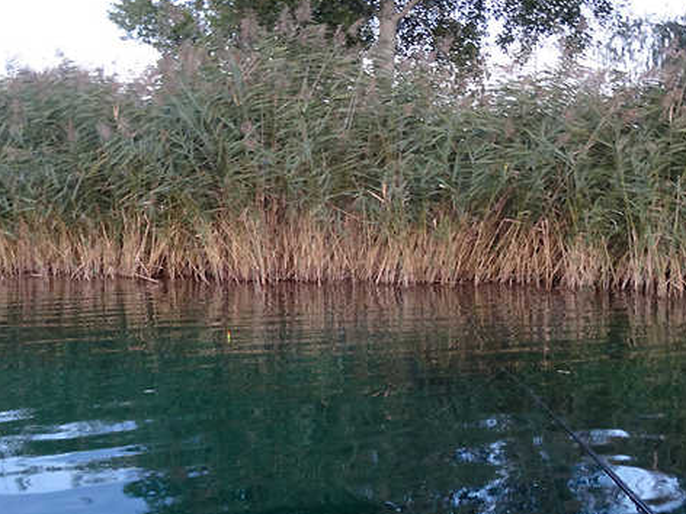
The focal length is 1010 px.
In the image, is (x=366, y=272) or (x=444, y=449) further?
(x=366, y=272)

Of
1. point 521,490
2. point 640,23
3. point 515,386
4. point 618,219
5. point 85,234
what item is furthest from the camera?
point 640,23

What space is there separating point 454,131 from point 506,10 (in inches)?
341

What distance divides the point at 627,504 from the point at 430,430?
1.07m

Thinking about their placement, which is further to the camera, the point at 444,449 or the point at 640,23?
the point at 640,23

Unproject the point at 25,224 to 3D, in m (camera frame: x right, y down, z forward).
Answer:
(-3.51, -0.36, 11.30)

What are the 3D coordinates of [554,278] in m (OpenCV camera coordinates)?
(2.10, 0.21, 9.90)

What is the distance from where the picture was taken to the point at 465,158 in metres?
9.58

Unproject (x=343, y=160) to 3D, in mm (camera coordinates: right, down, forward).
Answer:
(10, -937, 9815)

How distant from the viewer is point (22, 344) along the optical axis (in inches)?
245

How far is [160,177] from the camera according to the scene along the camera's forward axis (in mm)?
10220

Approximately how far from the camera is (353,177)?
978 cm

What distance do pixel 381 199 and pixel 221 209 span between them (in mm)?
1664

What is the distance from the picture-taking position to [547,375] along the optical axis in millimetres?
5105

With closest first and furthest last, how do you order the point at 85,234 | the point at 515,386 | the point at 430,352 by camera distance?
1. the point at 515,386
2. the point at 430,352
3. the point at 85,234

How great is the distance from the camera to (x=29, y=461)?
3.57m

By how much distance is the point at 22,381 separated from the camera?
5.07 meters

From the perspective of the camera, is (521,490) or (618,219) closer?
(521,490)

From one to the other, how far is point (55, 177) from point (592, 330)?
6.28 meters

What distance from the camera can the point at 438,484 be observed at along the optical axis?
10.7 feet

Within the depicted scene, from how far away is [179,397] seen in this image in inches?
184

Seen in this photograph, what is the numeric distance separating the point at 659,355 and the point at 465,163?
13.4 ft

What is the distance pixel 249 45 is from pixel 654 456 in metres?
8.11
